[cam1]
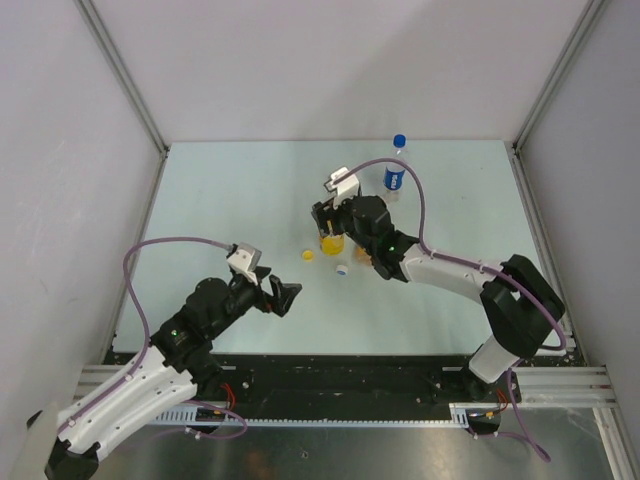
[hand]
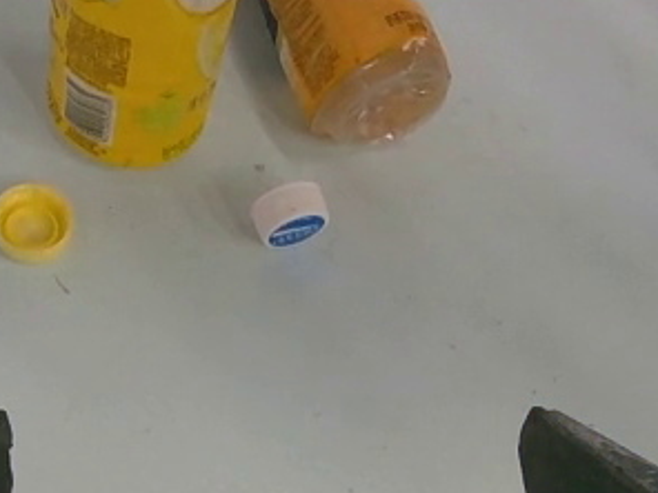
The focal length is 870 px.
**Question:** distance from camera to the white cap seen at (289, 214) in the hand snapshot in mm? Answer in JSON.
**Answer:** {"result_mm": 345}

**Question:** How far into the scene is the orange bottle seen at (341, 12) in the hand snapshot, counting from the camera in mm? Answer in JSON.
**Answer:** {"result_mm": 362}

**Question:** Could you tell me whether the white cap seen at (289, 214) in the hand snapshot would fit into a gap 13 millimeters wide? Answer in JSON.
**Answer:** {"result": false}

